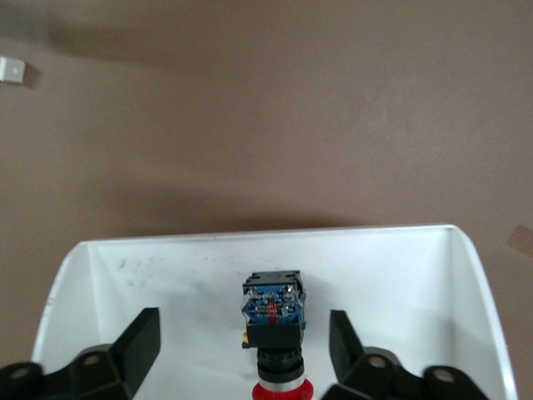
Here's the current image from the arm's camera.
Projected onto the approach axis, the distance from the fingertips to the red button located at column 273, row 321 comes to 1.0 inches.
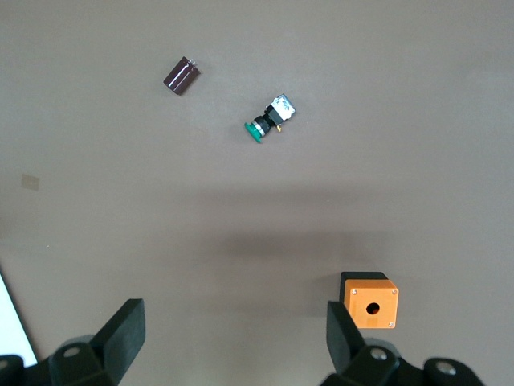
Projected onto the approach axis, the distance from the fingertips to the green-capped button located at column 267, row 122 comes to 13.4 inches.
